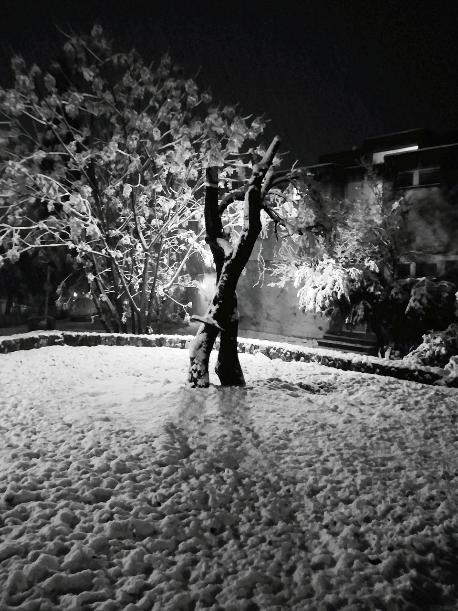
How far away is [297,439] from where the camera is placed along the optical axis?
18.2ft

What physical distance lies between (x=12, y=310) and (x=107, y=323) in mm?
16257

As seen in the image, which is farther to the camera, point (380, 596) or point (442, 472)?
point (442, 472)

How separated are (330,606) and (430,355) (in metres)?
9.62

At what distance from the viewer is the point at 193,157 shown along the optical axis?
13.0 meters

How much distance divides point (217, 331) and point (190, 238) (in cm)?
675

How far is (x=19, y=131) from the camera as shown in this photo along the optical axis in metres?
12.0

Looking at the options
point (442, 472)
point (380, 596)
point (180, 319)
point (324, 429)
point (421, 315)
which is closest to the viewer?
point (380, 596)

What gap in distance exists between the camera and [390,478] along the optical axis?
4664mm

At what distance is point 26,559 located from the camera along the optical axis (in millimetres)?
3090

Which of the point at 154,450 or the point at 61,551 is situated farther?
the point at 154,450

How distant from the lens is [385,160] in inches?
642

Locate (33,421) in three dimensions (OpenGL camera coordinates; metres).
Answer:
(-2.66, -1.58, -5.90)

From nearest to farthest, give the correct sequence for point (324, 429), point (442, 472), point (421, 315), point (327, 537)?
1. point (327, 537)
2. point (442, 472)
3. point (324, 429)
4. point (421, 315)

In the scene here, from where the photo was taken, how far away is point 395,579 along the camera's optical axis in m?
3.15

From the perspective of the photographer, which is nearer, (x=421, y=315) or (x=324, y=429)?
(x=324, y=429)

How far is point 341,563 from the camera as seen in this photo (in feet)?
10.8

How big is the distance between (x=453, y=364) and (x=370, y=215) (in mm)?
7717

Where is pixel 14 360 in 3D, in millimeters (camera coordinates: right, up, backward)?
(-5069, -1291, -10242)

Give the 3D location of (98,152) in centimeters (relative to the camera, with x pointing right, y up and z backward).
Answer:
(-342, 400, -1137)

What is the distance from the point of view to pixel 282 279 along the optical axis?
15.6 m

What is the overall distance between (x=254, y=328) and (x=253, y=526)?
59.3 ft

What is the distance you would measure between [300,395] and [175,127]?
8275 millimetres
